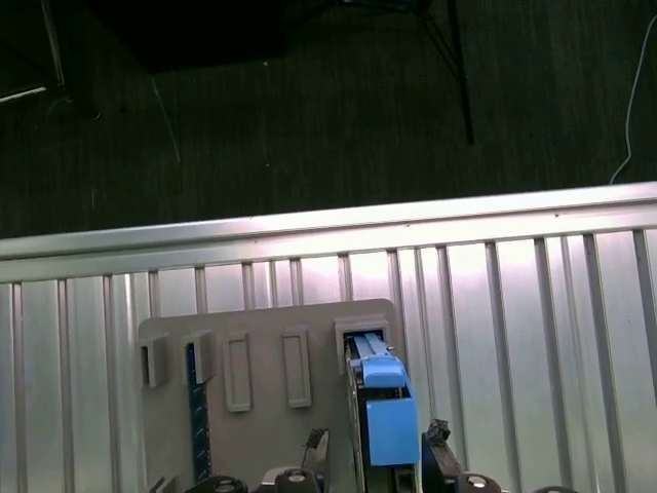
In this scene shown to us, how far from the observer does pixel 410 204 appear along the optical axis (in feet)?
1.068

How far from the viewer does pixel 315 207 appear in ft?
3.542

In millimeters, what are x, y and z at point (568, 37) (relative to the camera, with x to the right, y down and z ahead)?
(649, -577, 1086)

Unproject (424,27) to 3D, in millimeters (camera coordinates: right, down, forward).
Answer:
(262, -609, 1097)

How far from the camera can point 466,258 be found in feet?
1.068

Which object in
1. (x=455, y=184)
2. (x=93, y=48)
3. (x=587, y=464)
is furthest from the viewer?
(x=93, y=48)

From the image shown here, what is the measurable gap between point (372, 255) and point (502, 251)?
0.105 m

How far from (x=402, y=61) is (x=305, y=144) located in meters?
0.350

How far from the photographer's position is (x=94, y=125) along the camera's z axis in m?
1.130

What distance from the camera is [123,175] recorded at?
1121mm

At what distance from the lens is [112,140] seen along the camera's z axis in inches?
44.36

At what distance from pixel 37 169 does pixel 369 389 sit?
130.2 centimetres

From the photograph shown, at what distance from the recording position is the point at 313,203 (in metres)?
1.081

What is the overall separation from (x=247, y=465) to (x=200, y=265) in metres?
0.162

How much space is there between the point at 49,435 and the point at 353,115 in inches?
38.33

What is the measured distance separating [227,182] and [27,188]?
22.66 inches

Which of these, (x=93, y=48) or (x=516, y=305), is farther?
(x=93, y=48)

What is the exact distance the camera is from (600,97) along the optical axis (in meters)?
1.073

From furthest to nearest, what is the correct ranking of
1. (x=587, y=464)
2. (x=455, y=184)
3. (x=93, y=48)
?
(x=93, y=48) > (x=455, y=184) > (x=587, y=464)

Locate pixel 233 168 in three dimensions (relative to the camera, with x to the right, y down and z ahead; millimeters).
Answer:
(-258, -223, 1105)

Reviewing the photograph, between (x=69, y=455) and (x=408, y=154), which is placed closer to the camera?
(x=69, y=455)

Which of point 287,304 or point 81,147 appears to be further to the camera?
point 81,147

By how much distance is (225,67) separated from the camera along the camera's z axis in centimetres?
112.1
